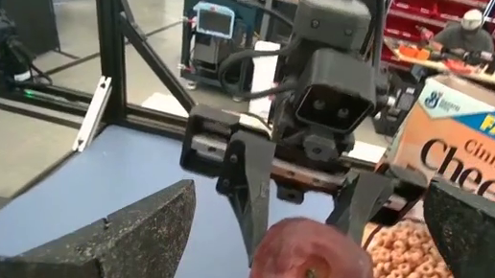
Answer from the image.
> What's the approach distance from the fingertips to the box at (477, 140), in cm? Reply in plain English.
Depth-wise, along the approach, the box at (477, 140) lies in front of the fingers by 17.0 centimetres.
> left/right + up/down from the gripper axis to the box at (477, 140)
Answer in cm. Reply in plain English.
In the tool frame, pointing the fingers straight at the box at (477, 140) calls for a shift of 17.5 centimetres right and 4.6 centimetres down.
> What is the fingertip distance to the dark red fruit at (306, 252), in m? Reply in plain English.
Measured at the fingertips, my distance to the dark red fruit at (306, 252) is 0.043 metres.
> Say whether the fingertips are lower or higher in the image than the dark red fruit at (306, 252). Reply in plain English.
In the image, the fingertips appear higher than the dark red fruit at (306, 252).
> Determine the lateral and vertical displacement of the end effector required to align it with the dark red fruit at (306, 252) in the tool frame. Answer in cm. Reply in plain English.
The in-plane displacement from the gripper axis to the dark red fruit at (306, 252) amounts to 0.2 centimetres right and 4.0 centimetres down.
